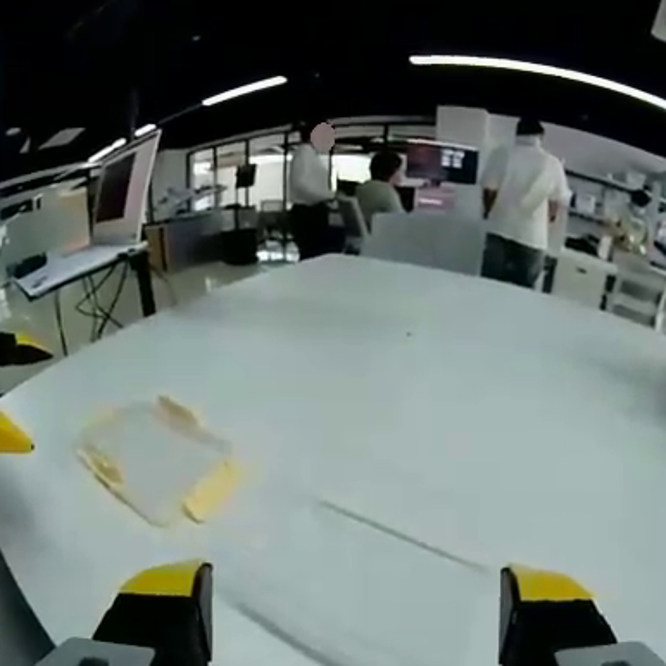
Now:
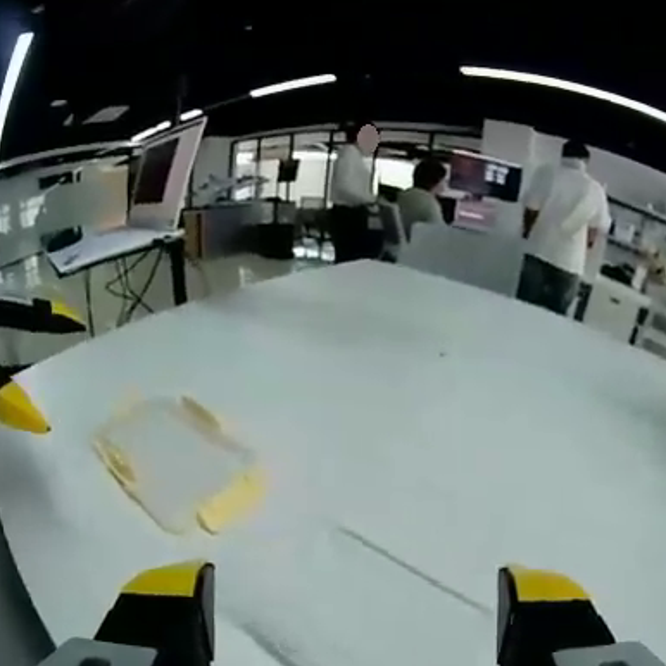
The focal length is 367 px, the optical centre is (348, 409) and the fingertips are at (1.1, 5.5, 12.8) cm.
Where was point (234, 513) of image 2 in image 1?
[218, 500]
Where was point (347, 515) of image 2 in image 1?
[328, 491]
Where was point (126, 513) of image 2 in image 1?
[114, 513]
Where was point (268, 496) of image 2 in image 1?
[249, 481]
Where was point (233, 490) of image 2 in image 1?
[214, 479]
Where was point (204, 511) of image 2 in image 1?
[189, 502]
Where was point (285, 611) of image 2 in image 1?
[277, 588]
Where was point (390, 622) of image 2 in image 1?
[382, 587]
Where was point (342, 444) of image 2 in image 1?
[317, 426]
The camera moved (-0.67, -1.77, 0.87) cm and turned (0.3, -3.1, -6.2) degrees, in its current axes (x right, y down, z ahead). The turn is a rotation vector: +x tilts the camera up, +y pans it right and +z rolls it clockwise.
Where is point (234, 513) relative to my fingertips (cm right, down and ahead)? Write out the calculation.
In image 1: (218, 500)
Lens distortion: small
Without the rotation = (218, 500) rotated by (-0.3, 3.1, 6.2) degrees = (231, 487)
Parallax in y = 487 - 513 = -26 px
Pixels from centre = 487 - 409 = 78 px
Depth = (focal length · move down - pixels from centre · move ahead) / parallax = (367 · (-1.77) - 78 · 0.87) / (-26) = (-649.59 - 67.86) / (-26) = -717.45 / (-26) = 27.6 cm
Right of the camera ≈ -9.1 cm
Down from the camera ≈ 8.3 cm
Offset = (right, down, depth) - fingertips = (-9.1, 8.3, 27.6) - (1.1, 5.5, 12.8) = (-10.2, 2.8, 14.8) cm
Between the fingers? no
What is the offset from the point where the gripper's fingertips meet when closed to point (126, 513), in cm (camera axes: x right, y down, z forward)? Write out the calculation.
In image 1: (114, 513)
Lens distortion: too large to triangulate
Depth ≈ 25.2 cm
Right of the camera ≈ -18.2 cm
Down from the camera ≈ 8.5 cm
Offset = (right, down, depth) - fingertips = (-18.2, 8.5, 25.2) - (1.1, 5.5, 12.8) = (-19.3, 3.0, 12.4) cm
Between the fingers? no
